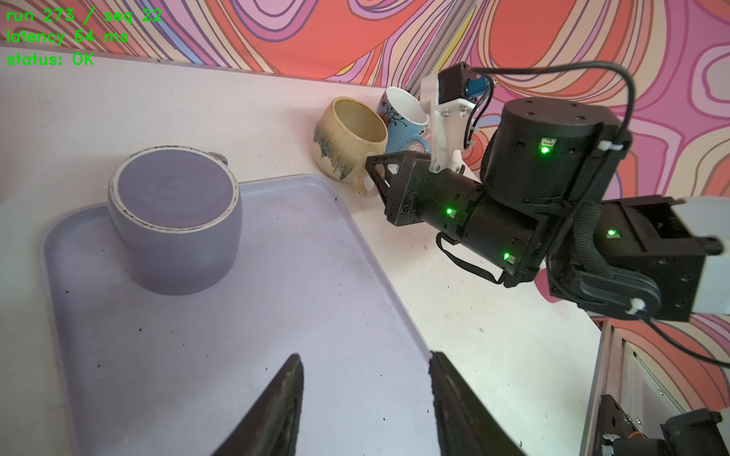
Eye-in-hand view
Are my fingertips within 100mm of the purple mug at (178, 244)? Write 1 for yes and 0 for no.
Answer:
0
